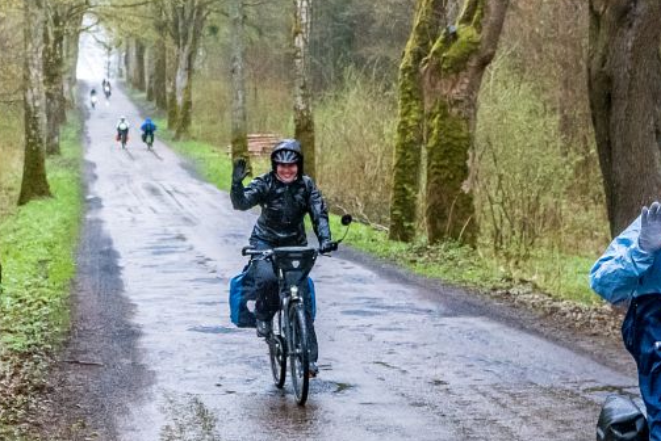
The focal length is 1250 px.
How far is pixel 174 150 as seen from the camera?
2056 inches

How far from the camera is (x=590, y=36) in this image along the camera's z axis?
1305 cm

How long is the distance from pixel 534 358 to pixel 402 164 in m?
11.1

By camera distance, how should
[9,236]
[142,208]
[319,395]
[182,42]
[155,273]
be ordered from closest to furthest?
[319,395] < [155,273] < [9,236] < [142,208] < [182,42]

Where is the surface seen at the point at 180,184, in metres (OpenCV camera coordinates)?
(-4.49, -1.09, 37.77)

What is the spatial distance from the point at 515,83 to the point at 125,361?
15.0m

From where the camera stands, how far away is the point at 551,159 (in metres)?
21.1

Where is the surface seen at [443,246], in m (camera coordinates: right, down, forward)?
(1.84, 0.42, 20.22)

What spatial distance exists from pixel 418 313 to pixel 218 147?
38.4 metres

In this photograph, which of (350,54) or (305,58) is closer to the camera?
(305,58)

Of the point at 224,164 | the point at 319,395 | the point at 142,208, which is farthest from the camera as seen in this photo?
the point at 224,164

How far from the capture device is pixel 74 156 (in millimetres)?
49838

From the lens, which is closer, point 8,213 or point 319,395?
point 319,395

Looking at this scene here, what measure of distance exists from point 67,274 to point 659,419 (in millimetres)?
14100

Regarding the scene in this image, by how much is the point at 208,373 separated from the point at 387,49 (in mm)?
36133

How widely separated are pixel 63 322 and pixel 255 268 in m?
4.21

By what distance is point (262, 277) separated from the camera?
10163 mm

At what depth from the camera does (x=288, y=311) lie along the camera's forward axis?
32.3 ft

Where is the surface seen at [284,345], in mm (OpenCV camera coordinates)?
(-361, 989, 9862)

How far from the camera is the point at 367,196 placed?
2759 centimetres

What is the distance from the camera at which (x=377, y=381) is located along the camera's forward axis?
1047 cm

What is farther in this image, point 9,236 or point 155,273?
point 9,236

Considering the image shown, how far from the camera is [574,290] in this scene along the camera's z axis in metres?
16.2
